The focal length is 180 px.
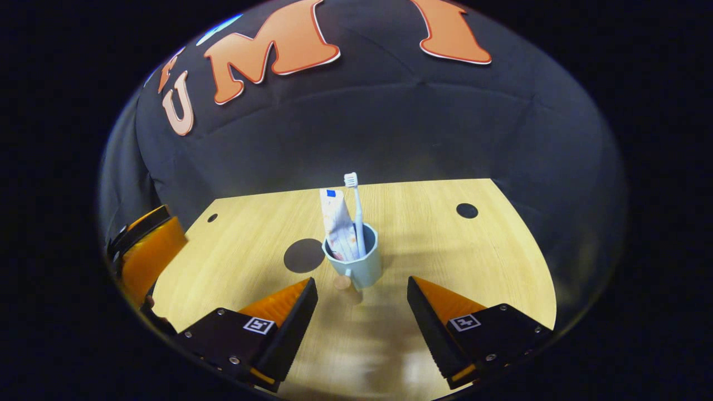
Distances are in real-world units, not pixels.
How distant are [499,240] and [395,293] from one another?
24.4cm

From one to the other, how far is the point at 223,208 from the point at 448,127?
32.28 inches

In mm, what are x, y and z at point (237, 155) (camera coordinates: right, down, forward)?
(-383, -178, 455)

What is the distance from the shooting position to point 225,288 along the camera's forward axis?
28.6 cm

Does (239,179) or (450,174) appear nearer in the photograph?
(450,174)

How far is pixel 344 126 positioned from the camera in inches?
14.49

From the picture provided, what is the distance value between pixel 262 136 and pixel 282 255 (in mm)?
350

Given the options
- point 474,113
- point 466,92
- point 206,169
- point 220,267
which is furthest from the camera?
point 206,169

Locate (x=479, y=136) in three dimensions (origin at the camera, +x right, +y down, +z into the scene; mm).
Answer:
(292, -187, 324)

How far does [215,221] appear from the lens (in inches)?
20.36

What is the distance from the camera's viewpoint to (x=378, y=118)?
34.3cm

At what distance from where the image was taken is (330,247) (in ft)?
0.808

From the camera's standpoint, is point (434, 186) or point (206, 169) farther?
point (206, 169)

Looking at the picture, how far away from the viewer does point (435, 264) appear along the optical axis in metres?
0.279

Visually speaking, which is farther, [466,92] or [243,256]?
[243,256]

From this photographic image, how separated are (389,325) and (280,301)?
0.194 meters

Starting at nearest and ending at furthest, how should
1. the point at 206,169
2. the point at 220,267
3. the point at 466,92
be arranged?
1. the point at 466,92
2. the point at 220,267
3. the point at 206,169

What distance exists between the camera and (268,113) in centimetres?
34.4

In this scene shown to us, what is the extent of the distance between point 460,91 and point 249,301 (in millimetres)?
652

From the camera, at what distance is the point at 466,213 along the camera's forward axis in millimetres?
355

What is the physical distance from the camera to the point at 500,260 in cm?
24.2

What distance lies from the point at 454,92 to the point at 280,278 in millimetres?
562

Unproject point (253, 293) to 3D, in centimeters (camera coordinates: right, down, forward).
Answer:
(-21.3, 20.5, 28.0)
